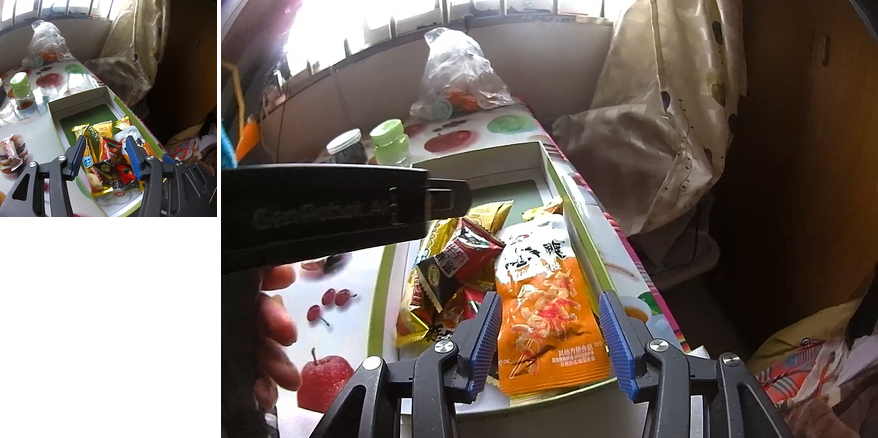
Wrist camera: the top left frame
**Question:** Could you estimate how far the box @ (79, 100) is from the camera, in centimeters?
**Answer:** about 23.0 cm

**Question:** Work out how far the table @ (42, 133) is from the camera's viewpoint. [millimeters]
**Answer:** about 174 mm

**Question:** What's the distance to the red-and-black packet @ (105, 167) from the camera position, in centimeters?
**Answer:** about 13.3 cm

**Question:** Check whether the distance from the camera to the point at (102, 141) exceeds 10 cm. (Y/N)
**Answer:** Y

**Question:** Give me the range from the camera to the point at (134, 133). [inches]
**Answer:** about 7.4 in

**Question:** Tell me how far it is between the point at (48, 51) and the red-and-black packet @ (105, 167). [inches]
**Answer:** about 16.8 in

